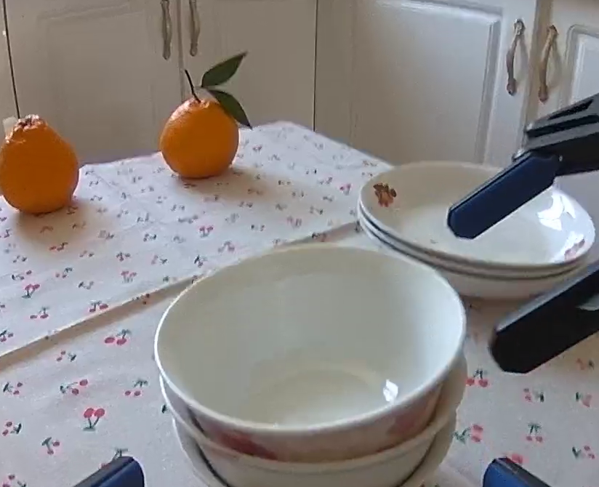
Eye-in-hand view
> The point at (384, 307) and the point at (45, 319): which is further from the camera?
point at (45, 319)
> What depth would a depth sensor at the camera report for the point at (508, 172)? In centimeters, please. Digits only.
22.9
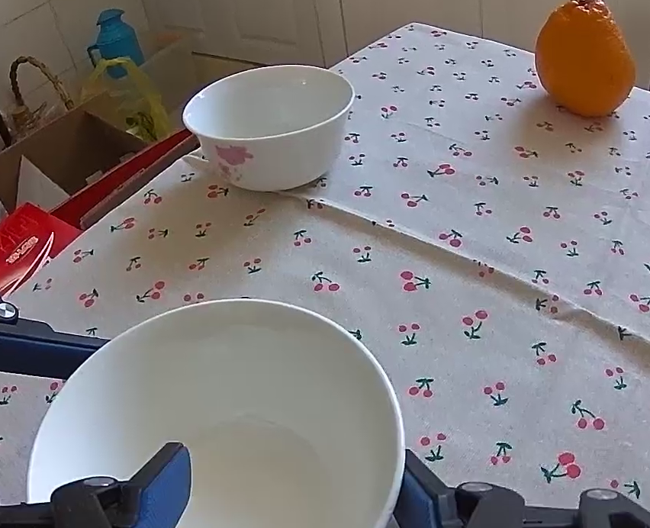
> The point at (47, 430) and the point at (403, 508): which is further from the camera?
point at (47, 430)
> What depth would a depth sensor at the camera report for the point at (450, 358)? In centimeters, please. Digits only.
26.0
